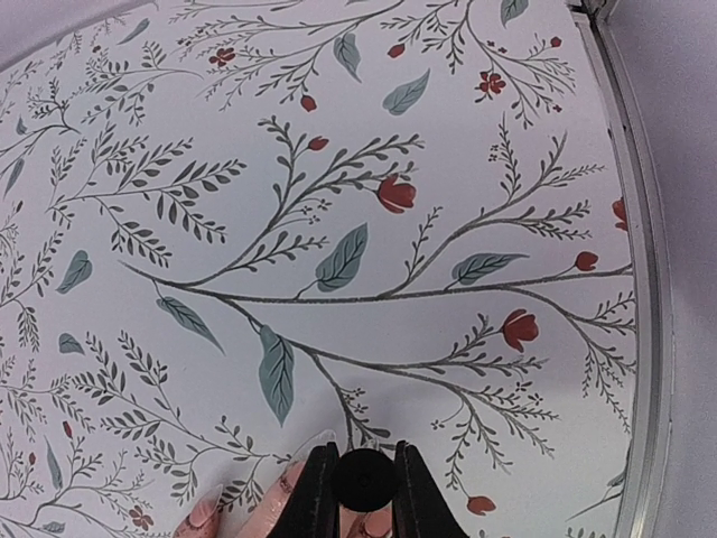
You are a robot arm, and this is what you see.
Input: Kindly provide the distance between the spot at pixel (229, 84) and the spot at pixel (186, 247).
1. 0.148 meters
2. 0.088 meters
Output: 2.
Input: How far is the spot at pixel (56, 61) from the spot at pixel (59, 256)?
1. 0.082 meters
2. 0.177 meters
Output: 2.
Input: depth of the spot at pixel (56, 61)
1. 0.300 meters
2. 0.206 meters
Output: 2.
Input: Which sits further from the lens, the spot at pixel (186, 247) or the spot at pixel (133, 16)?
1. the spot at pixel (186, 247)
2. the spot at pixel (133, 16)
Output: 2.
